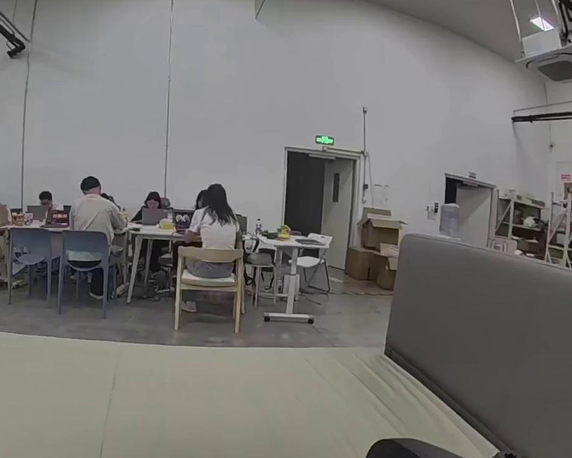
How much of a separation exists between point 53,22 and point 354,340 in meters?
6.81

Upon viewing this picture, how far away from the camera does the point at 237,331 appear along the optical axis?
2961mm

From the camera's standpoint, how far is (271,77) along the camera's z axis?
6120 mm

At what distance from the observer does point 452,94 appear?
7.38m

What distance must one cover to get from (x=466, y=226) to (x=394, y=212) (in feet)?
8.66

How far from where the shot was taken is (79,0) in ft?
16.18

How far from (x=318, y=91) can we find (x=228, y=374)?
240.67 inches

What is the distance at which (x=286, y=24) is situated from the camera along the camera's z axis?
241.86 inches

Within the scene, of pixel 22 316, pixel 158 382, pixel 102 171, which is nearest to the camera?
pixel 158 382

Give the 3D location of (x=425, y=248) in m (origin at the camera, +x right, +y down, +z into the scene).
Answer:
(0.543, 0.063, 1.348)

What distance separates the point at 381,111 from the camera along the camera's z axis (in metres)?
6.83

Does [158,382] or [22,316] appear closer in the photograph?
[158,382]

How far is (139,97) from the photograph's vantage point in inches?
213.51

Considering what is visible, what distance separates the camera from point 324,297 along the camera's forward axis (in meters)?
4.63

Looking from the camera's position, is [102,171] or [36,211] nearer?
[36,211]

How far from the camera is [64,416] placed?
0.70 m

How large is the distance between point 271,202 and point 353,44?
3601 millimetres

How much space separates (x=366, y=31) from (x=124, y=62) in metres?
4.71

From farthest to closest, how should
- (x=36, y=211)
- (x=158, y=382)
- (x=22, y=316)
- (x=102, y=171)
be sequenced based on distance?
(x=102, y=171)
(x=36, y=211)
(x=22, y=316)
(x=158, y=382)

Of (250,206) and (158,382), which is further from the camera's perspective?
(250,206)

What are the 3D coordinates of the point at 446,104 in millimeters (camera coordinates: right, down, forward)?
(3669, -2683, 7335)

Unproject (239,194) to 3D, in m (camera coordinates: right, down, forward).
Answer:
(-0.780, -0.585, 6.074)

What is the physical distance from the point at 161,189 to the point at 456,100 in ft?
21.78
